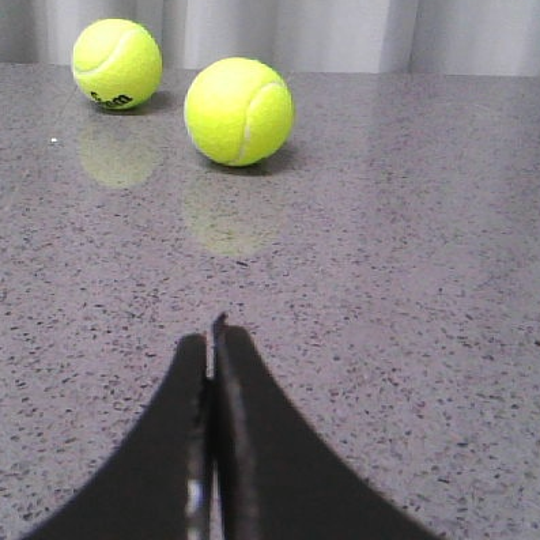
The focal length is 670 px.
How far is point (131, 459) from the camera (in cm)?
7.6
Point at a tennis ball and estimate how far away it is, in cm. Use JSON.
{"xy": [117, 56], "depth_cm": 48.7}
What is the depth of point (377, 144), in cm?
47.3
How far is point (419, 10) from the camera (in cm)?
64.3
